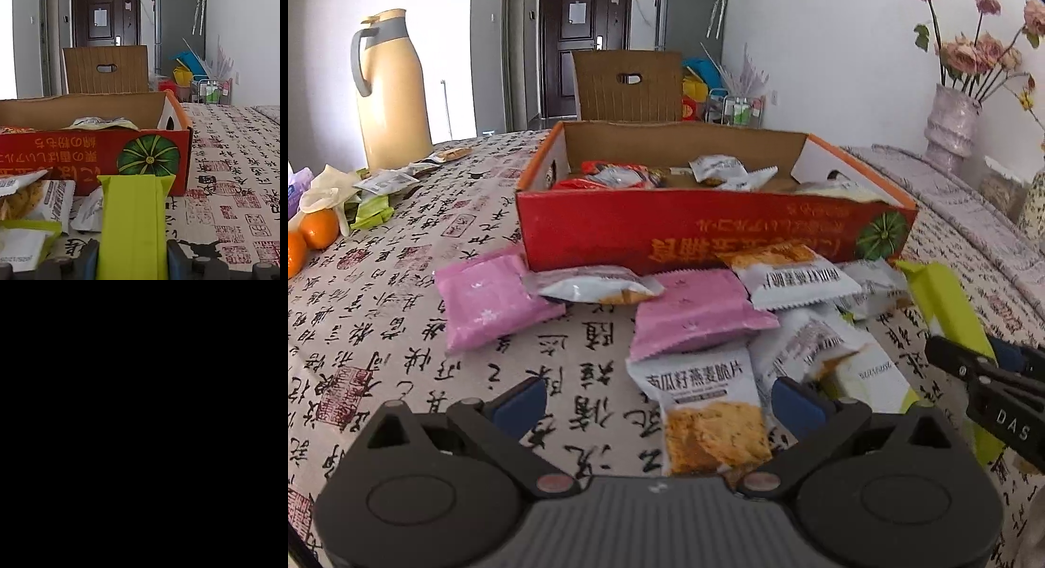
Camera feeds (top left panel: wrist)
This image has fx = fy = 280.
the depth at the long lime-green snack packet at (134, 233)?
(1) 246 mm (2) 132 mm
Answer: 2
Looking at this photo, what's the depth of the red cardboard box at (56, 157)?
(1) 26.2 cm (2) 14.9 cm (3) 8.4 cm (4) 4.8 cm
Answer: 1
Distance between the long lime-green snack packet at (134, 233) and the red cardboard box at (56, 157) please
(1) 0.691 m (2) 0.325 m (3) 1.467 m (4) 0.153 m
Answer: 4
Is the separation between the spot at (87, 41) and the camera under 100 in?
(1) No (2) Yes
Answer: 1
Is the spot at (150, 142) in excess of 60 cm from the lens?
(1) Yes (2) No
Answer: 2
